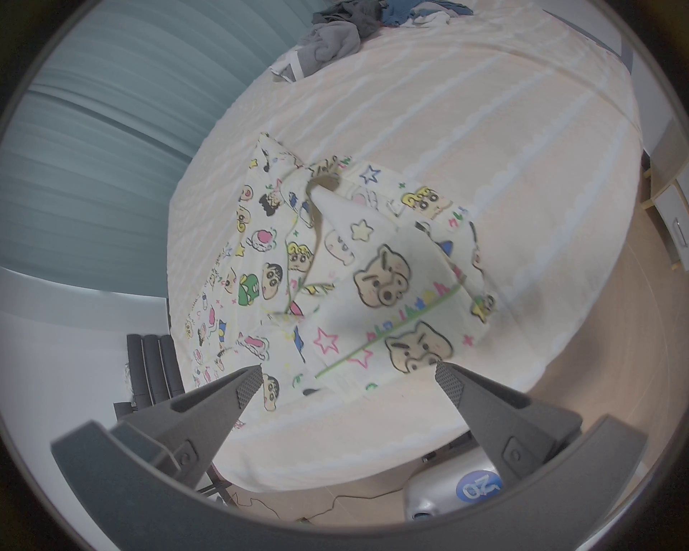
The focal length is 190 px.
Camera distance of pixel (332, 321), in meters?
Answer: Approx. 0.157 m
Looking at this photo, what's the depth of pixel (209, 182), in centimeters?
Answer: Approx. 47.8 cm
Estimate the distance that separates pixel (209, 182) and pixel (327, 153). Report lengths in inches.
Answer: Approx. 19.2 in
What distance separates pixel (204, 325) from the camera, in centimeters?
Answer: Approx. 34.3 cm
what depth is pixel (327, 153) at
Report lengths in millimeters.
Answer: Approx. 246 mm
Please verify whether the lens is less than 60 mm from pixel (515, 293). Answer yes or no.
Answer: No
